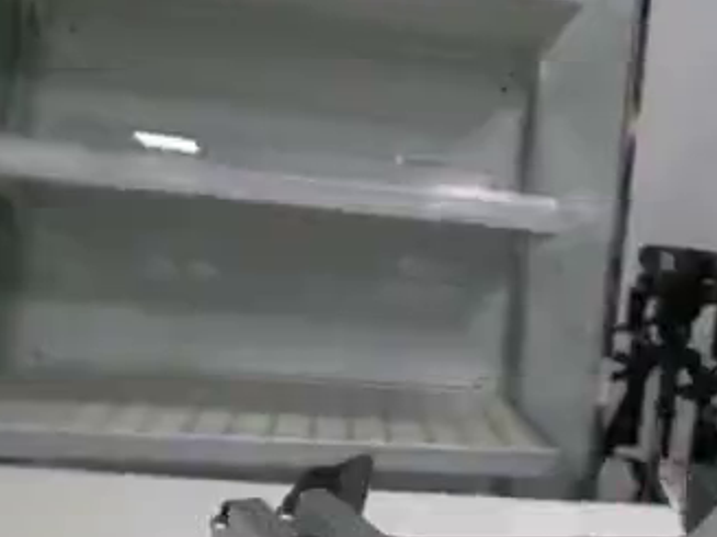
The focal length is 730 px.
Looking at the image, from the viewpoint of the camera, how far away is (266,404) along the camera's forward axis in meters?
1.239

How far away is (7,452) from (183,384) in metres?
0.342

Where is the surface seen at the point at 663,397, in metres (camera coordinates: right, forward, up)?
(0.525, 1.176, -0.223)

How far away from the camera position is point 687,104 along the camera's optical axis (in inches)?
64.61

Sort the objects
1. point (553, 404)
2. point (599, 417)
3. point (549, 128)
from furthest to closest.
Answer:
point (549, 128) > point (553, 404) > point (599, 417)

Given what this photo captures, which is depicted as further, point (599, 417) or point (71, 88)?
point (71, 88)

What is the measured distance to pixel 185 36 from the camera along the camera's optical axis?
1.397 metres

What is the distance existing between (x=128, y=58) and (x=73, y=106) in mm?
129

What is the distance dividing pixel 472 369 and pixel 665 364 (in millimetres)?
382

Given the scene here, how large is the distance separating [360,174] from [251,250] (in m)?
0.253

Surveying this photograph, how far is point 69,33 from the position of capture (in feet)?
4.560

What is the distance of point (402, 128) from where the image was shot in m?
1.428

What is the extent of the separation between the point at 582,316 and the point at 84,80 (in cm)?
97.3

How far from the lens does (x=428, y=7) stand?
1.212 m

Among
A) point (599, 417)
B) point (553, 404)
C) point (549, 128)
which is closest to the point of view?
point (599, 417)

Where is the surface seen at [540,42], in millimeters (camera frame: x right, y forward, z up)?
(343, 1336, 424)

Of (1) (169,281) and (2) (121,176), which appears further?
(1) (169,281)

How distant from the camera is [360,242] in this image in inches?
55.26

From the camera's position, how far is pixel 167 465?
108.5cm

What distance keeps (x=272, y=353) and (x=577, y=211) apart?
0.644 metres

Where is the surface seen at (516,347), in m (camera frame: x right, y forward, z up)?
(0.310, 1.380, -0.154)

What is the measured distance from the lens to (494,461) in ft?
3.396

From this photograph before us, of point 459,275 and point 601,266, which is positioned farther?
point 459,275
